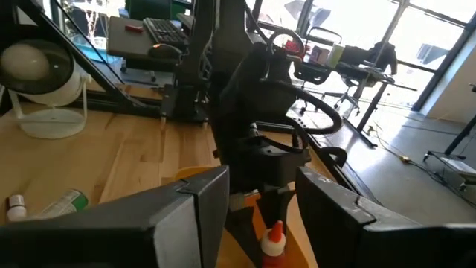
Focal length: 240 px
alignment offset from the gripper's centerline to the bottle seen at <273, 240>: Right: 0.9 in, down: 6.2 in
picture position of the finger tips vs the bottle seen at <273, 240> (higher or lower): Higher
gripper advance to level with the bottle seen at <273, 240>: 4.8 in
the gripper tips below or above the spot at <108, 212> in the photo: Above
